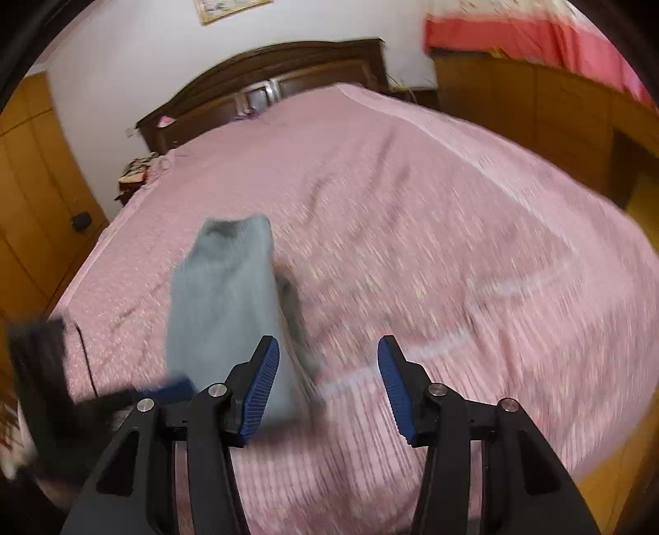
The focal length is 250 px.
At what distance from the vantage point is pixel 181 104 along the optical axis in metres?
1.424

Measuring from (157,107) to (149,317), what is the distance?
6.878 feet

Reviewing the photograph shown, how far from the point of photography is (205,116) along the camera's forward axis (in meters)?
1.549

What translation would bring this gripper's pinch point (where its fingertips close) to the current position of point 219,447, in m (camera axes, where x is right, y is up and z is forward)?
(-0.029, -0.008, -0.081)

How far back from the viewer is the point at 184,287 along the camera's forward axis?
0.232 m

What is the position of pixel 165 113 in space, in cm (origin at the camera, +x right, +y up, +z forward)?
(-131.9, 128.3, 143.4)

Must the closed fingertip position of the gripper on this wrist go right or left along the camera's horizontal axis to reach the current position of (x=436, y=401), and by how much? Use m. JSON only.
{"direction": "right", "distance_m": 0.032}

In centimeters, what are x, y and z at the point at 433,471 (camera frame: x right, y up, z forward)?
(2.5, -4.7, 4.2)

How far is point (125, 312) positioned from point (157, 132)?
6.562ft

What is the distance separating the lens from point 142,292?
0.389m

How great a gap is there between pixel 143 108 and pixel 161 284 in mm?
2096

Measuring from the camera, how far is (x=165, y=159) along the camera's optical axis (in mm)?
1412

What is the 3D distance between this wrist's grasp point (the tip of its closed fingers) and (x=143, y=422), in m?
0.097

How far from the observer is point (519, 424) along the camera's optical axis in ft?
0.161

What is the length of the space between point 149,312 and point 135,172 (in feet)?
5.921

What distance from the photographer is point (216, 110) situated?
152.9 centimetres

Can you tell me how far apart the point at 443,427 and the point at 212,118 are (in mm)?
2182

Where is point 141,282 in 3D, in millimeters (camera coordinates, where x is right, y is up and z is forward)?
(-384, -20, 417)

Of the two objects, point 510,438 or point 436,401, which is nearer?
point 510,438

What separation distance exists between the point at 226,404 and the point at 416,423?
5.9 cm

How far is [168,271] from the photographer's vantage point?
1.361 feet

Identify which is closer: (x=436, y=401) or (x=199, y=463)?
(x=199, y=463)

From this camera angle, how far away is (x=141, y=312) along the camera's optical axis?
1.148 ft

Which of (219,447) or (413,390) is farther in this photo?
(413,390)
